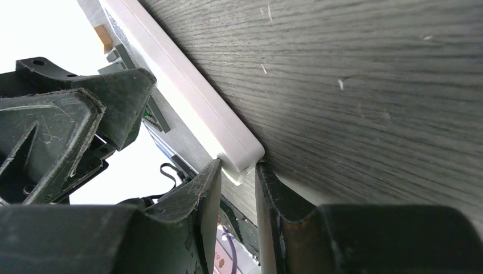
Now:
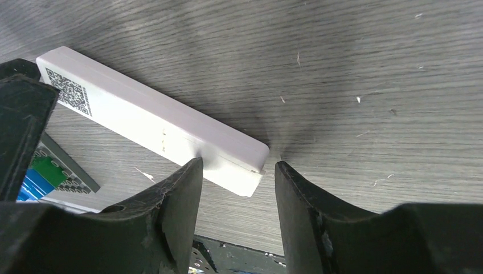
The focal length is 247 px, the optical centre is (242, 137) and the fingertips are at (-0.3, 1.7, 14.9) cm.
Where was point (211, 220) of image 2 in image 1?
[236, 192]
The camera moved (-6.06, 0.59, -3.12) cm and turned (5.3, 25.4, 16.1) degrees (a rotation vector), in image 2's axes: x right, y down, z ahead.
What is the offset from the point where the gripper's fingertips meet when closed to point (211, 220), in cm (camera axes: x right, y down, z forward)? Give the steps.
In image 1: (236, 192)
Lens distortion: small
With the camera's turn undone = (236, 192) rotated by (-5.3, -25.4, -16.1) degrees = (139, 240)
Parallax in x = 139 − 211 = -72 px
Pixels from centre = 139 − 242 = -103 px
Depth = (focal length × move right − pixels from centre × move ahead) ÷ parallax = (247 × (-6.06) − (-103) × (-3.12)) ÷ (-72) = (-1496.82 − 321.36) ÷ (-72) = -1818.18 ÷ (-72) = 25.3 cm
Right of the camera = (x − centre x) × depth ÷ focal length = (211 − 242) × 25.3 ÷ 247 = -3.2 cm
Down from the camera = (y − centre y) × depth ÷ focal length = (220 − 137) × 25.3 ÷ 247 = 8.5 cm
From the fingertips = (right, down, depth) − fingertips = (-3.2, 8.5, 25.3) − (-0.3, 1.7, 14.9) = (-2.9, 6.8, 10.4) cm
Between the fingers? no
